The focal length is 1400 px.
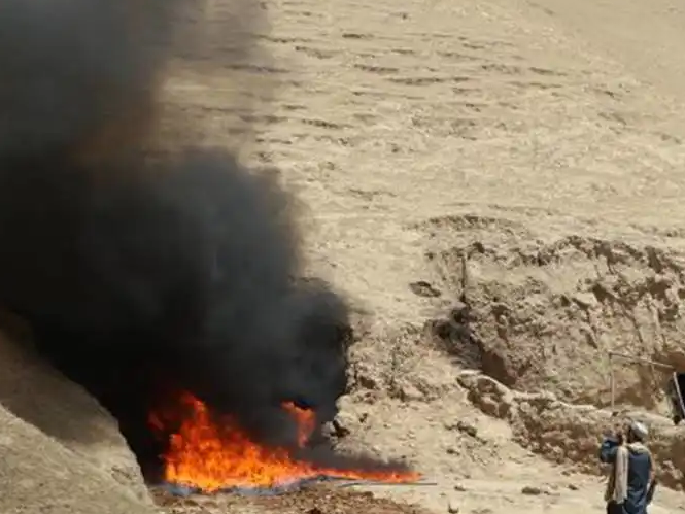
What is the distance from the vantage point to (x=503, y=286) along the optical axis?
14714mm

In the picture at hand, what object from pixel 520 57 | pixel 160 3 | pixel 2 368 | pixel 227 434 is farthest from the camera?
pixel 520 57

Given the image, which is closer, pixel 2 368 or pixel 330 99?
pixel 2 368

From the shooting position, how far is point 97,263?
1359cm

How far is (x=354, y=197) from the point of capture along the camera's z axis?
55.5 feet

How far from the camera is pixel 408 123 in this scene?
18900 millimetres

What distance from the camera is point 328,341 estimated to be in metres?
14.4

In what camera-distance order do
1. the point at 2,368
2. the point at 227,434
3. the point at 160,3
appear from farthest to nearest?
the point at 160,3, the point at 227,434, the point at 2,368

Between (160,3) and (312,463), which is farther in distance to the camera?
(160,3)

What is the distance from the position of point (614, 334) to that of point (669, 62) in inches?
842

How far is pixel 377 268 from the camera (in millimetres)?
15340

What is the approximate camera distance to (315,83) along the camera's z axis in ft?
64.1

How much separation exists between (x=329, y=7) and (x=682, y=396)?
947 centimetres

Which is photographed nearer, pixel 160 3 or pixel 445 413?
pixel 445 413

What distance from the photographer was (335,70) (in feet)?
65.7

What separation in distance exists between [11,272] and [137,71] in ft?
10.1

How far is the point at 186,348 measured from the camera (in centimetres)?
1427

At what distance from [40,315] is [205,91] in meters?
6.01

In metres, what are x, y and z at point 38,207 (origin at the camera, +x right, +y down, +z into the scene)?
(-2.91, -0.48, 13.63)

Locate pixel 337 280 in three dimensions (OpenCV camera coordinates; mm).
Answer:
(-52, 252, 14943)

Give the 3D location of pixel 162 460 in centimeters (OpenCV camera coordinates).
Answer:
(-162, 184, 1278)

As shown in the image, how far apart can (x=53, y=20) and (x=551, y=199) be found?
20.4 feet

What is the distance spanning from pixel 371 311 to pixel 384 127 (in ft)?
15.7
